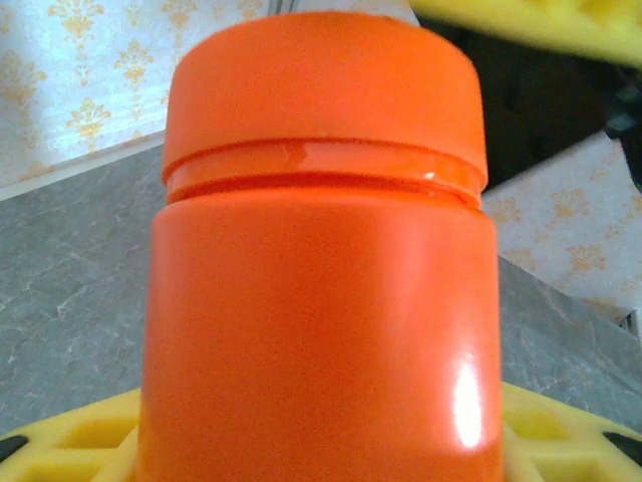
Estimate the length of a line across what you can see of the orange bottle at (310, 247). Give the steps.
Real size ≈ 5.1 cm
Edge pixels: (152, 247), (495, 247)
Size in the image = 495 - 152 = 343 px
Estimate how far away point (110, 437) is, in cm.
6.8
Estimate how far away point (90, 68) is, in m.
0.456
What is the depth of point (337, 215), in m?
0.048
